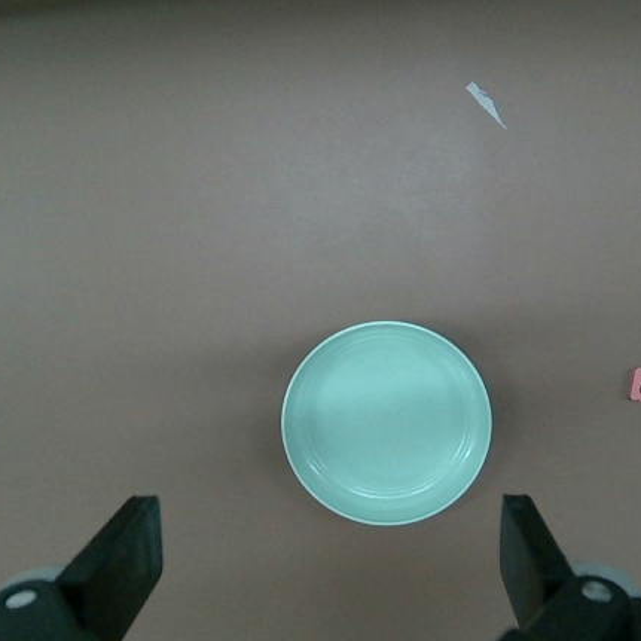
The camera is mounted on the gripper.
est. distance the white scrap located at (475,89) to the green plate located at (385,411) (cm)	31.9
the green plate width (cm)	19.8
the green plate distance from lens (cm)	56.2
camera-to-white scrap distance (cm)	54.3
